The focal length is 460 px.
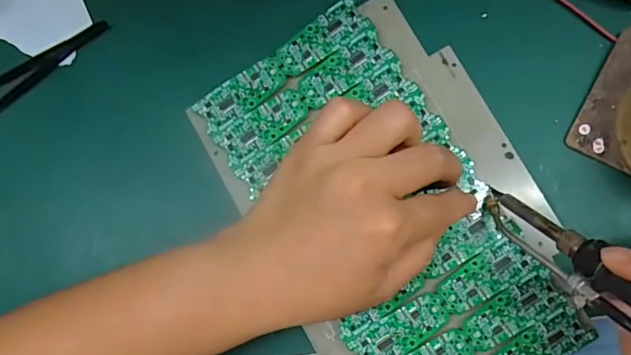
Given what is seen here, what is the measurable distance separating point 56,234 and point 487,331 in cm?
30.3

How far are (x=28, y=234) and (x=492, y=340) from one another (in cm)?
32.3

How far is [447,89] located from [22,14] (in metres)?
0.302

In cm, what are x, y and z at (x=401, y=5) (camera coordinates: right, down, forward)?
(5.7, -11.2, 30.5)

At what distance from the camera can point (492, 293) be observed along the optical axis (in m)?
0.264

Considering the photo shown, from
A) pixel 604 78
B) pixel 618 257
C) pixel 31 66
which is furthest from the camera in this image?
pixel 31 66

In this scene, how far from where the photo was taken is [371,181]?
0.212 metres

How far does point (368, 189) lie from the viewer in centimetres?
21.0

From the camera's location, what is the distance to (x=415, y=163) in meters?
0.225

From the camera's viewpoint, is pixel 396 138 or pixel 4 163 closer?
pixel 396 138

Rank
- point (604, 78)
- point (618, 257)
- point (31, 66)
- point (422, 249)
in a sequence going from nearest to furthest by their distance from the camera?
point (618, 257) < point (422, 249) < point (604, 78) < point (31, 66)

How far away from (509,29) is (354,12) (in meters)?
0.100

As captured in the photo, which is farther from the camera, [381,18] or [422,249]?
[381,18]

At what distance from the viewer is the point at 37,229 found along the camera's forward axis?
33.5cm

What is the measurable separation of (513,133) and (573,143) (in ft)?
0.117

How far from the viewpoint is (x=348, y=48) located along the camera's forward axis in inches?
11.76

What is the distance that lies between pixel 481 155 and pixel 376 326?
125 mm

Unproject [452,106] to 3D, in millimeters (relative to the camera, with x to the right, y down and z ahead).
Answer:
(87, -44, 289)

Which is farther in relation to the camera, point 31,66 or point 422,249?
point 31,66

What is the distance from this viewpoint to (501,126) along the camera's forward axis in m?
0.284

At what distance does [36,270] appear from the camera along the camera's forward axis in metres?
0.330

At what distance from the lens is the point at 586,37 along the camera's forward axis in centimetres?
28.6

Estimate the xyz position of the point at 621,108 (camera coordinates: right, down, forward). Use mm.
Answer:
(185, -42, 270)
